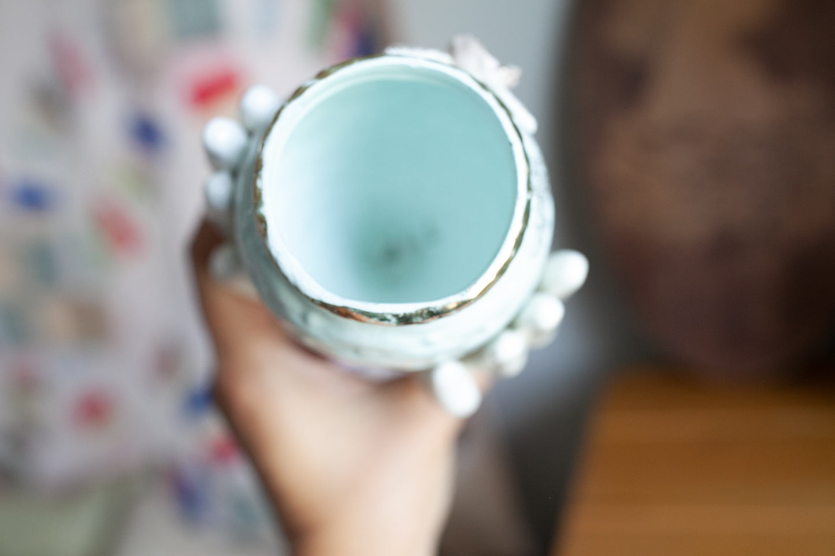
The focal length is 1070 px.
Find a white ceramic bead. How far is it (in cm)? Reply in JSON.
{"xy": [219, 197], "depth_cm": 30.8}
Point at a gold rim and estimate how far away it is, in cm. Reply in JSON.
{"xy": [429, 308], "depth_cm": 26.5}
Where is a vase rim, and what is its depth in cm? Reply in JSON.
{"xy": [401, 308], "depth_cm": 26.4}
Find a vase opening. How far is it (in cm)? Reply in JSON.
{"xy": [390, 182], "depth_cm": 33.3}
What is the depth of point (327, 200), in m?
0.325
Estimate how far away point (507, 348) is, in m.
0.302
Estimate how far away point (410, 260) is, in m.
0.342
